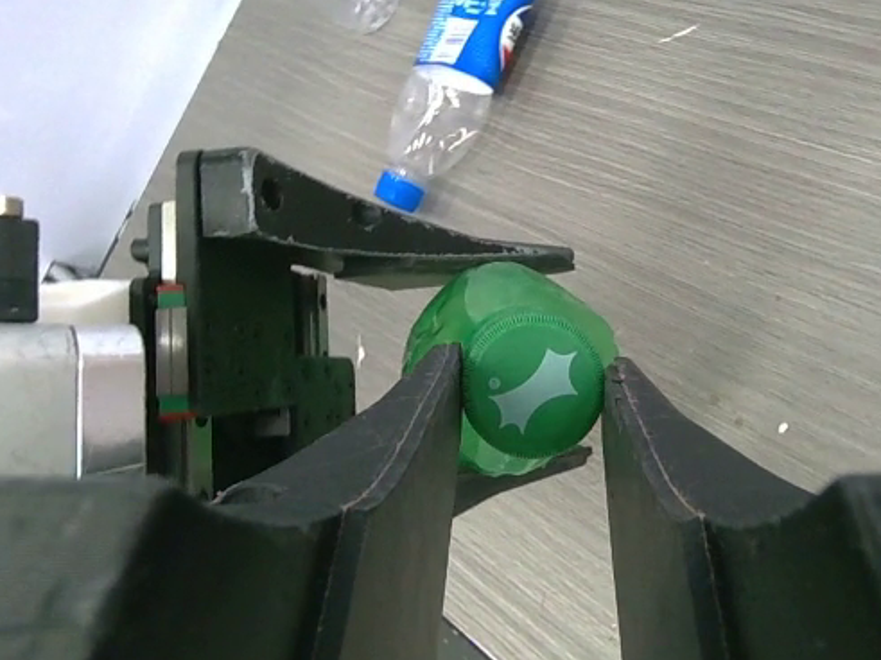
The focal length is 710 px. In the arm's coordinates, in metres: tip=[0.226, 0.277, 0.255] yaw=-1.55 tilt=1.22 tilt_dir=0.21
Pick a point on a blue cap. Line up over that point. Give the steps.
Blue cap: pixel (401, 192)
Where the gripper would land: (531, 371)
Gap right in the picture ≈ -0.203 m
Gap up in the picture ≈ 0.165 m
Picture right, in the arm's axes = (cos(yaw), sin(yaw)) = (cos(-1.55), sin(-1.55)) = (0.021, -1.000)
Picture up, in the arm's axes = (-sin(yaw), cos(yaw)) = (1.000, 0.021)
Move = gap right × picture right + gap up × picture up = -0.203 × (0.021, -1.000) + 0.165 × (1.000, 0.021) = (0.161, 0.206) m
New position = tip + move = (0.226, 0.277) + (0.161, 0.206) = (0.387, 0.483) m
Length of the move = √(0.161² + 0.206²) = 0.261 m
Already lined up (within 0.02 m)? 0.261 ≥ 0.02, so no
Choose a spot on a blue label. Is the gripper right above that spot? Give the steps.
Blue label: pixel (476, 27)
Where the gripper would land: (531, 371)
Gap right in the picture ≈ -0.140 m
Gap up in the picture ≈ 0.259 m
Picture right, in the arm's axes = (cos(yaw), sin(yaw)) = (cos(-1.55), sin(-1.55)) = (0.021, -1.000)
Picture up, in the arm's axes = (-sin(yaw), cos(yaw)) = (1.000, 0.021)
Move = gap right × picture right + gap up × picture up = -0.140 × (0.021, -1.000) + 0.259 × (1.000, 0.021) = (0.256, 0.145) m
New position = tip + move = (0.226, 0.277) + (0.256, 0.145) = (0.482, 0.422) m
Length of the move = √(0.256² + 0.145²) = 0.294 m
Lined up (within 0.02 m)? 0.294 ≥ 0.02, so no
